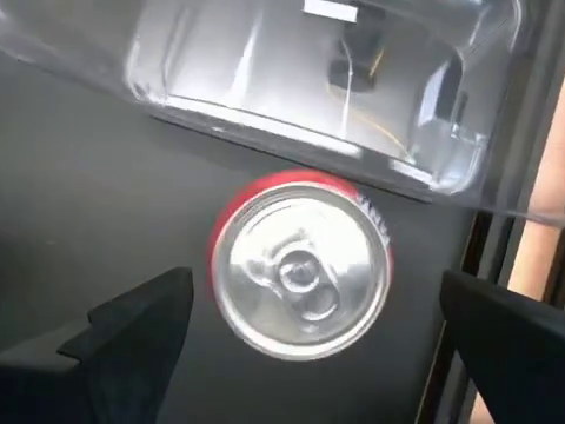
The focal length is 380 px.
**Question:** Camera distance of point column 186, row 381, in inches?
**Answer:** 9.5

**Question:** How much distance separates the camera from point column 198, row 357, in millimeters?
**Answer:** 241

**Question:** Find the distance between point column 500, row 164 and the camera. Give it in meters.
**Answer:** 0.237

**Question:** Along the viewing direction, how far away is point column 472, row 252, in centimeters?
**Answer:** 23.9

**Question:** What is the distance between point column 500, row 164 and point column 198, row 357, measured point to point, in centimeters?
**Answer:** 22.6

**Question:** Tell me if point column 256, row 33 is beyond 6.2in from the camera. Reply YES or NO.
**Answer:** YES.

